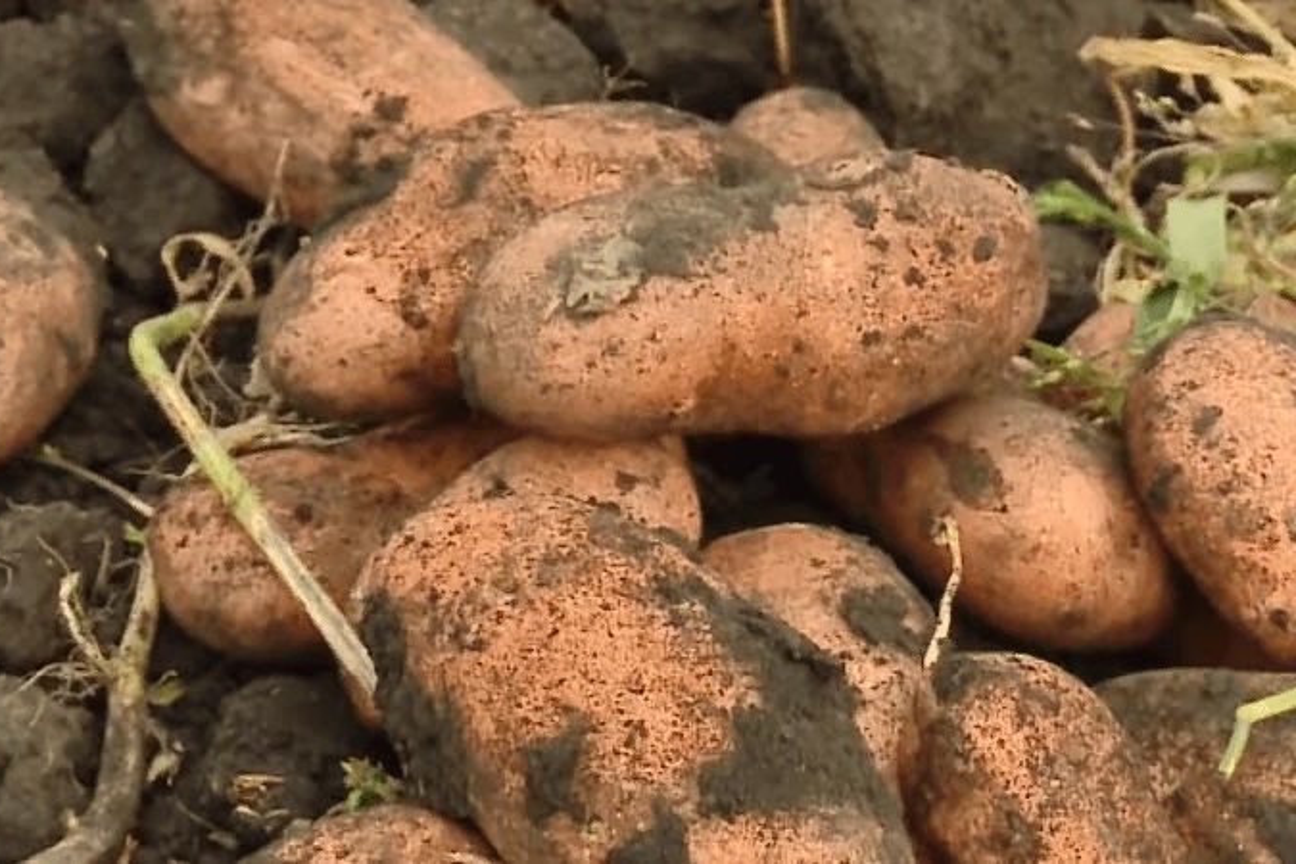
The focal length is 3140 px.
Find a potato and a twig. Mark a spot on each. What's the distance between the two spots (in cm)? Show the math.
Potato: pixel (753, 304), depth ≈ 65.5 cm
Twig: pixel (240, 488), depth ≈ 66.8 cm
Offset in the image plane ≈ 11.5 cm
Depth offset = 66.8 − 65.5 = 1.3 cm
Total distance = √(offset in the image plane² + depth offset²) = √(11.5² + 1.3²) = 11.6 cm
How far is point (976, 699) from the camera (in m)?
0.620
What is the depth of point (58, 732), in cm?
66.1
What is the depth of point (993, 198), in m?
0.683
